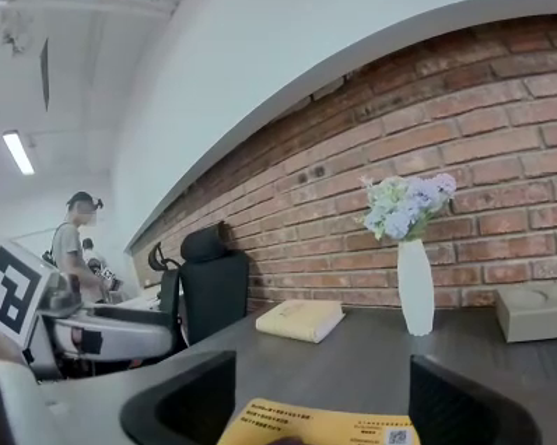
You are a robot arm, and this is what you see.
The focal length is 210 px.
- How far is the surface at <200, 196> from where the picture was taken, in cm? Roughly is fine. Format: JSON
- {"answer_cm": 125}
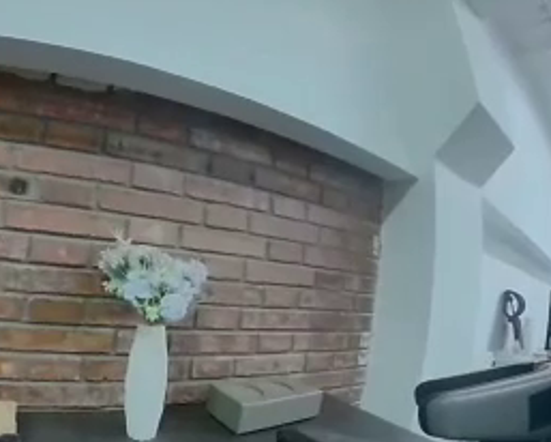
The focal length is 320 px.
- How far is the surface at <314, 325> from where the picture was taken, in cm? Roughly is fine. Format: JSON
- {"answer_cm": 92}
